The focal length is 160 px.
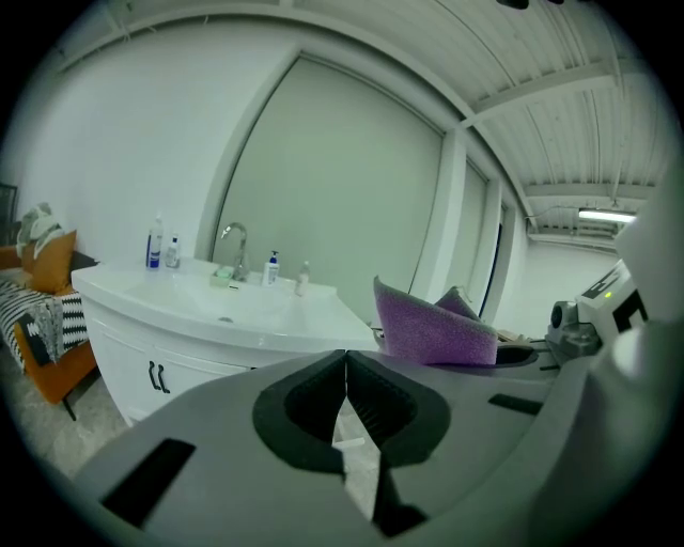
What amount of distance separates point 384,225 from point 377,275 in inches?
14.93

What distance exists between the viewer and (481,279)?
1610 millimetres

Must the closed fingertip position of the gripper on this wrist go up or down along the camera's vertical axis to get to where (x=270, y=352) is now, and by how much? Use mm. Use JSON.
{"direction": "down", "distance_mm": 161}

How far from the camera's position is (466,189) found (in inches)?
57.04

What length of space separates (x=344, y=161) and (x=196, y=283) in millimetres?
1100

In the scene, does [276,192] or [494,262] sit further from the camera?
[494,262]

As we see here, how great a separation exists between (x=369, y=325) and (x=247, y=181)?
1.35m

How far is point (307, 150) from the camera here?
2.861 feet

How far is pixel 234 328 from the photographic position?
0.31 m

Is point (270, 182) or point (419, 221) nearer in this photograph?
point (270, 182)

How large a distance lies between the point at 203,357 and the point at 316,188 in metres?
1.00

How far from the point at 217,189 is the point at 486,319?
11.442ft

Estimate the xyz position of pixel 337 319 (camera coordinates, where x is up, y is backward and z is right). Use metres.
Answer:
(-0.171, -0.553, -0.023)

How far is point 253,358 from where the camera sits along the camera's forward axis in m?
0.37

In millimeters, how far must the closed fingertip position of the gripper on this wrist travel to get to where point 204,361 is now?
472

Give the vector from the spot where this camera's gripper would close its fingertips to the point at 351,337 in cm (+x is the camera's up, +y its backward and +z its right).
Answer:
(-13.0, -32.0, 1.3)

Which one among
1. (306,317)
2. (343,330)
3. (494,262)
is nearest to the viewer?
(343,330)

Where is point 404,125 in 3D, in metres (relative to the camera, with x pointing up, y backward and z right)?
(1.269, -1.065, 0.527)

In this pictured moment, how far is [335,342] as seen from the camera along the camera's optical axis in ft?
1.31

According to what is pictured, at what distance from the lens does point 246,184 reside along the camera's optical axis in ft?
2.61

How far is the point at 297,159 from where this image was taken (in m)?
0.87

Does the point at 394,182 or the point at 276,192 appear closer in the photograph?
the point at 276,192

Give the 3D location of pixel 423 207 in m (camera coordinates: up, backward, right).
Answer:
(0.560, -1.279, 0.703)

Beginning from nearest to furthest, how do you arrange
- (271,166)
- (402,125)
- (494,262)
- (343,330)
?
(343,330) < (271,166) < (402,125) < (494,262)

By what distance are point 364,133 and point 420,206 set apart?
74.6 cm

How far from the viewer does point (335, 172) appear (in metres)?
0.96

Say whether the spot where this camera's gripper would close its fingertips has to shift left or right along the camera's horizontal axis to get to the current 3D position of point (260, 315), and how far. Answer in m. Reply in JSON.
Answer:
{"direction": "left", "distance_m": 0.340}
